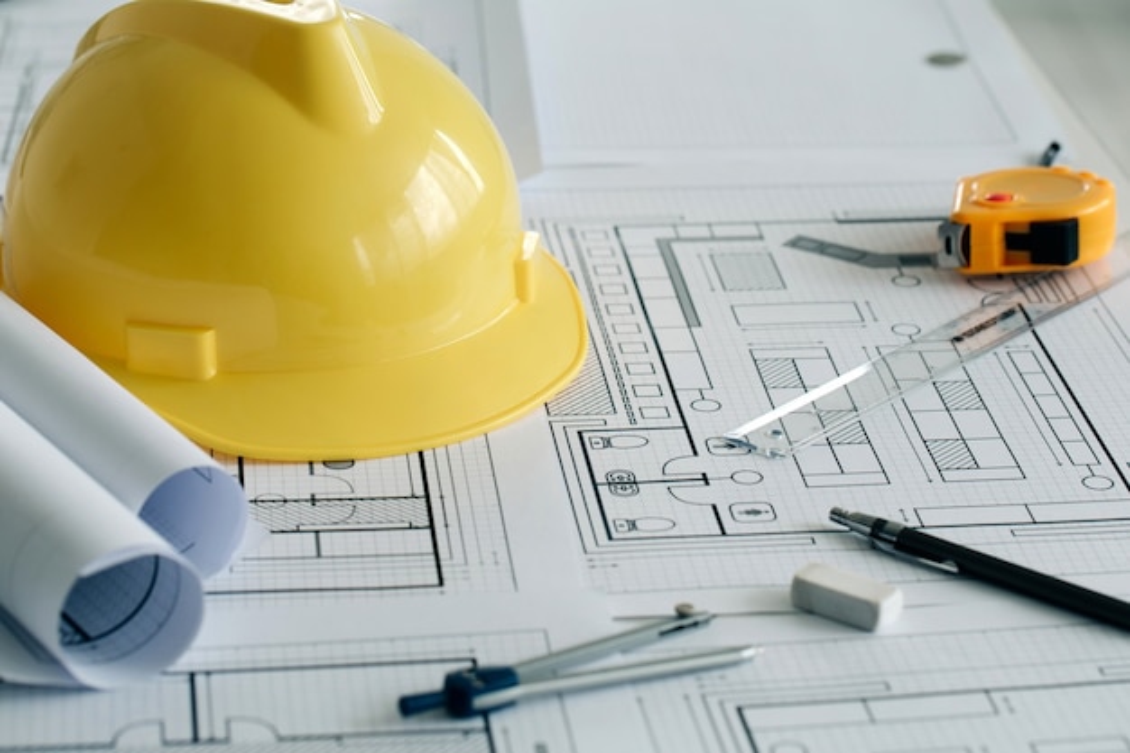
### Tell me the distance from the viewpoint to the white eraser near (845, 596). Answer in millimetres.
961 millimetres

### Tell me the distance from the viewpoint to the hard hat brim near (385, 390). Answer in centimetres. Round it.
107 centimetres

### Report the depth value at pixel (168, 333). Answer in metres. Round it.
1.05 metres

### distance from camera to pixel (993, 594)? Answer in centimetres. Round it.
99 centimetres

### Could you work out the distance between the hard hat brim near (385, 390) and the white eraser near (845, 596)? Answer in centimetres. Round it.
22 centimetres

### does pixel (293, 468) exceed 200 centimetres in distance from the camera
nope

